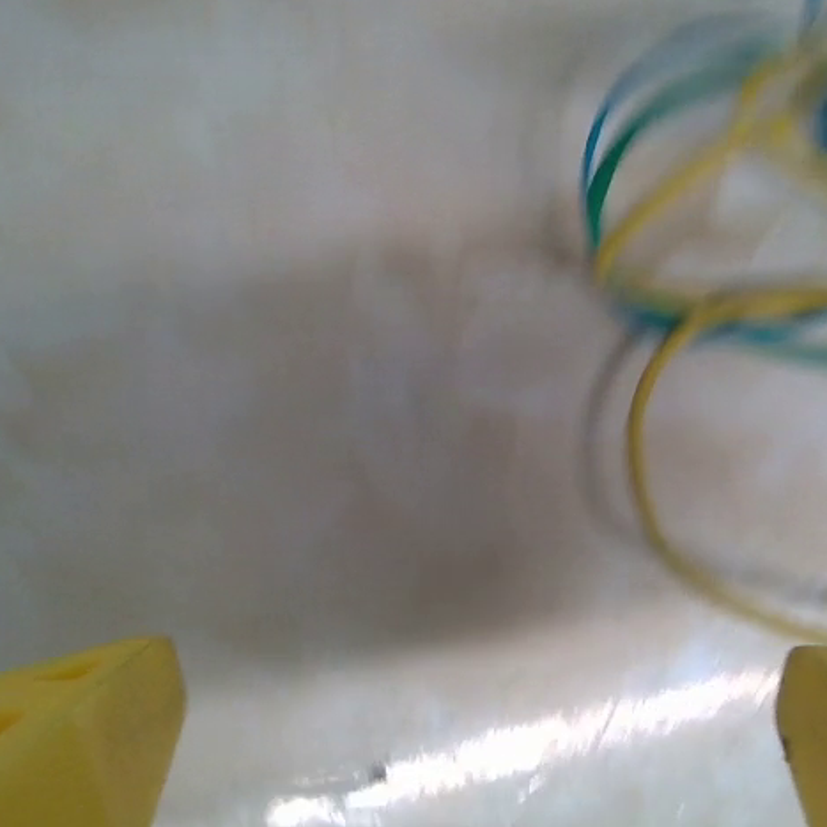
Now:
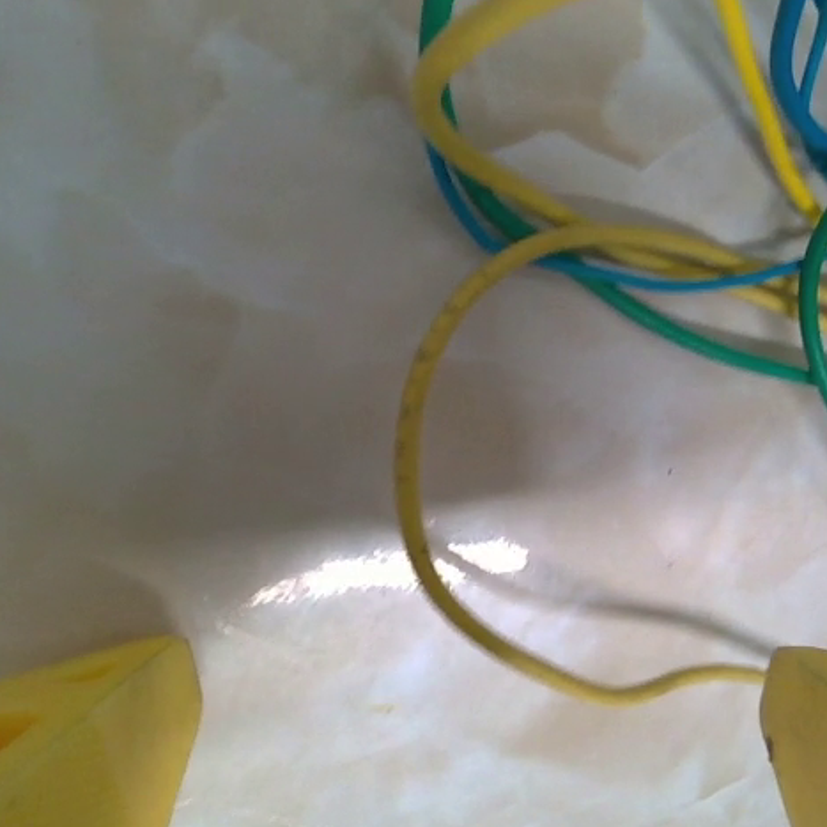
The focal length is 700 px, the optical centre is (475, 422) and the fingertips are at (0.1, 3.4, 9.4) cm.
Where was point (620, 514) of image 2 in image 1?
out of view
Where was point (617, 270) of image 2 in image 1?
[759, 325]
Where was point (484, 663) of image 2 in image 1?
[764, 640]
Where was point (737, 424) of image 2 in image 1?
out of view
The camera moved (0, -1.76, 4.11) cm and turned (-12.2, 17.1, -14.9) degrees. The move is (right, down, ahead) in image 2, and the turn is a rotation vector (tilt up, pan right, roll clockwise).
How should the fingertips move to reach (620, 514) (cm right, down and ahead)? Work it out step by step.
Match in image 1: out of view, so can't triangulate
Depth by eye ≈ 12.4 cm
Right of the camera = (x - centre x) × depth / focal length = (620 - 475) × 12.4 / 700 = 2.6 cm
Down from the camera = (y - centre y) × depth / focal length = (514 - 422) × 12.4 / 700 = 1.6 cm
Offset = (right, down, depth) - fingertips = (2.6, 1.6, 12.4) - (0.1, 3.4, 9.4) = (2.5, -1.8, 3.0) cm
Between the fingers? no
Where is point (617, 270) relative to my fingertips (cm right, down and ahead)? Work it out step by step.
Match in image 1: (759, 325)
Lens distortion: small
With the camera's turn undone = (759, 325) rotated by (12.2, -17.1, 14.9) degrees = (578, 230)
Disparity in y = 230 - 270 = -40 px
Pixels from centre = 230 - 422 = -192 px
Depth = (focal length × move down - pixels from centre × move ahead) / disparity = (700 × (-1.76) - (-192) × 4.11) / (-40) = (-1232 - (-789.12)) / (-40) = -442.88 / (-40) = 11.1 cm
Right of the camera = (x - centre x) × depth / focal length = (617 - 475) × 11.1 / 700 = 2.3 cm
Down from the camera = (y - centre y) × depth / focal length = (270 - 422) × 11.1 / 700 = -2.4 cm
Offset = (right, down, depth) - fingertips = (2.3, -2.4, 11.1) - (0.1, 3.4, 9.4) = (2.2, -5.8, 1.7) cm
Between the fingers? no
